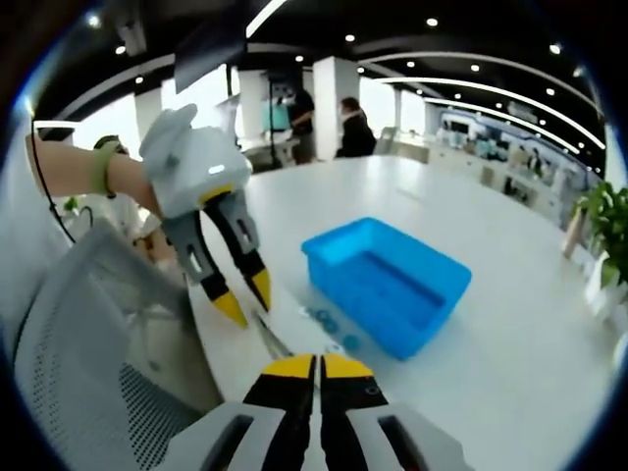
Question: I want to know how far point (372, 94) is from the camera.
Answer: Around 372.0cm.

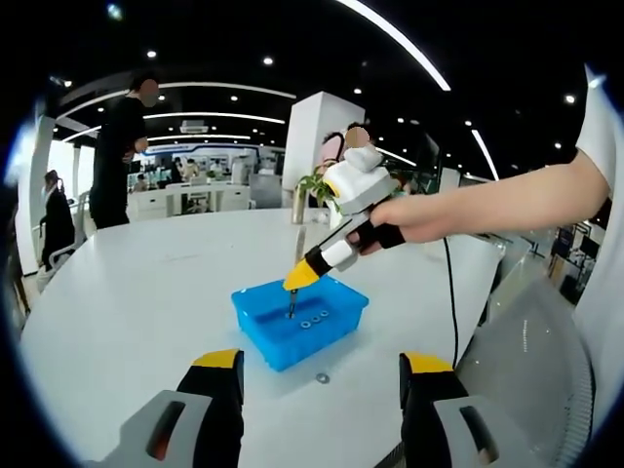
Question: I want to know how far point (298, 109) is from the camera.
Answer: Around 287.2cm.

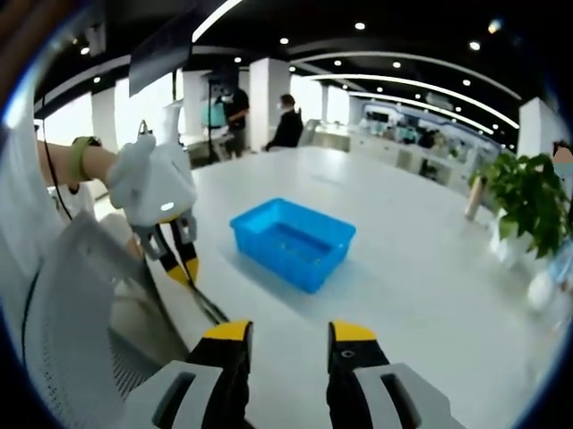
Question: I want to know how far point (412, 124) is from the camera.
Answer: Around 362.1cm.

